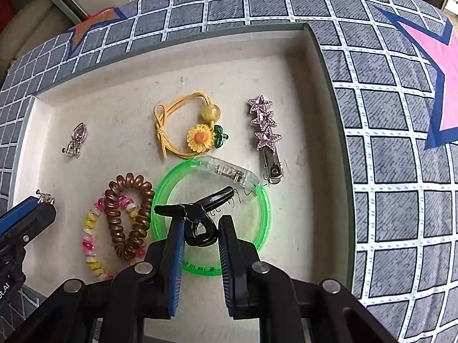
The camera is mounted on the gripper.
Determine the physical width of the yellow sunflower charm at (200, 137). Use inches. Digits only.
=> 0.7
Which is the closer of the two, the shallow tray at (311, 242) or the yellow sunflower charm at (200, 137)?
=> shallow tray
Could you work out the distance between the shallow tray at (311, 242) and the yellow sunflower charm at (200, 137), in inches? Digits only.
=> 3.9
